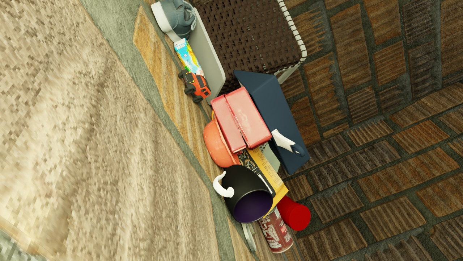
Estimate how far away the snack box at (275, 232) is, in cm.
96.2
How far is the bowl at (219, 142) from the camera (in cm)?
72.6
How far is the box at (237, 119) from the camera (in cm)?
73.3
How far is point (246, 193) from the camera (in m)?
0.597
